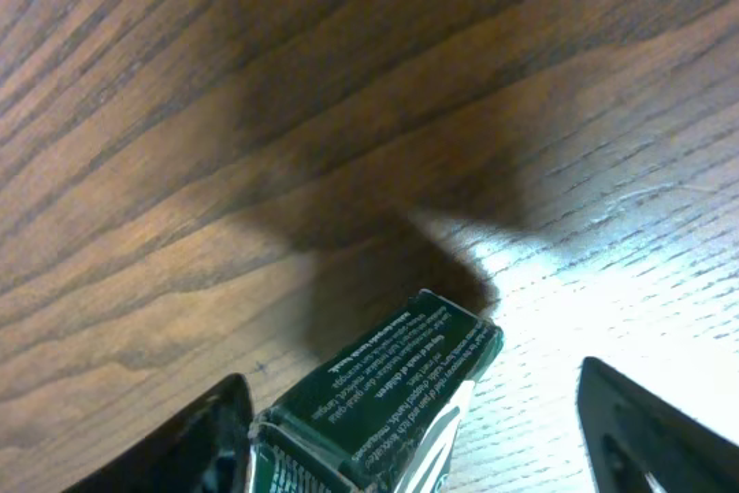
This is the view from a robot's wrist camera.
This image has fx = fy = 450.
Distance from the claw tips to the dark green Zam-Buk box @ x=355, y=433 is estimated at 20 millimetres.
